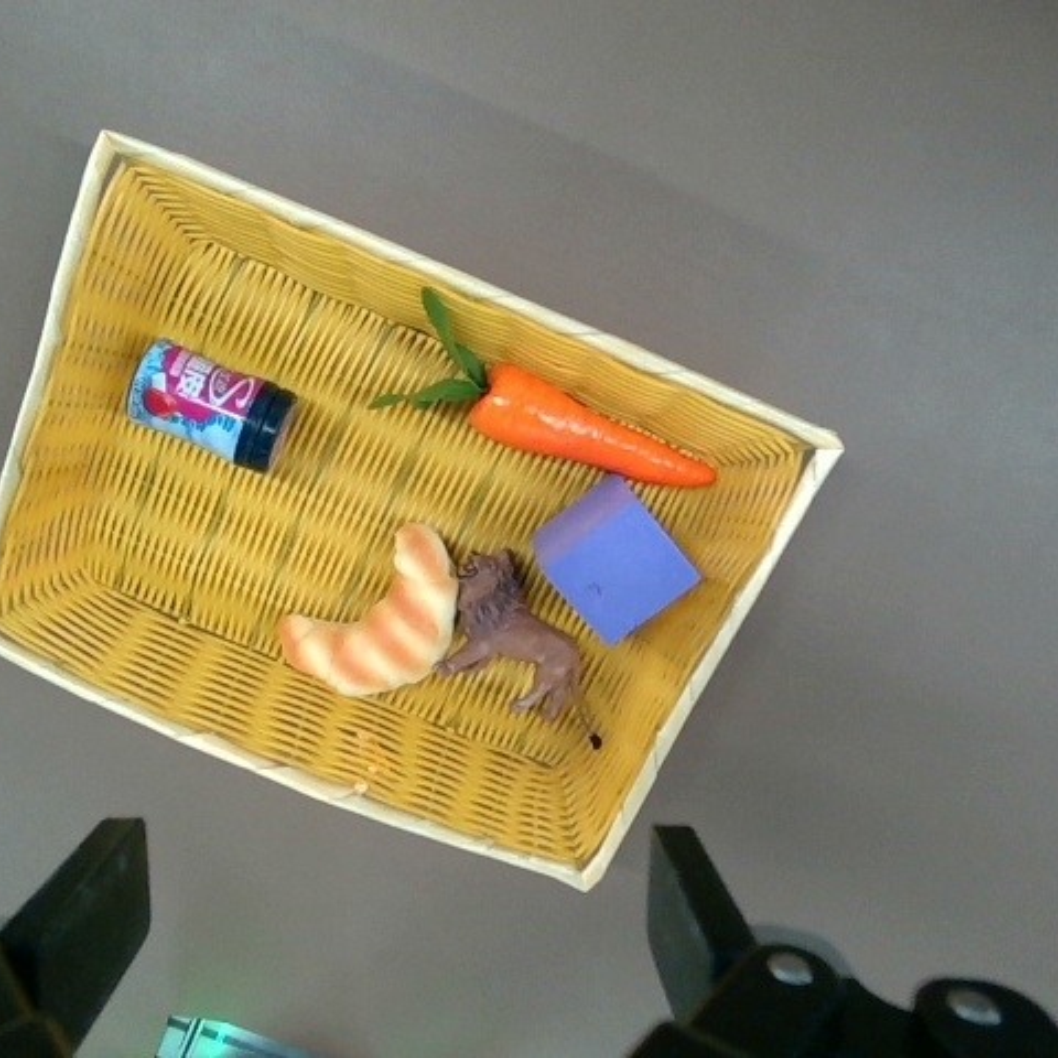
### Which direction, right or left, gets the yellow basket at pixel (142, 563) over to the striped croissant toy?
Right

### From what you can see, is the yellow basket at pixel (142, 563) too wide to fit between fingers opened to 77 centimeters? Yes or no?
No

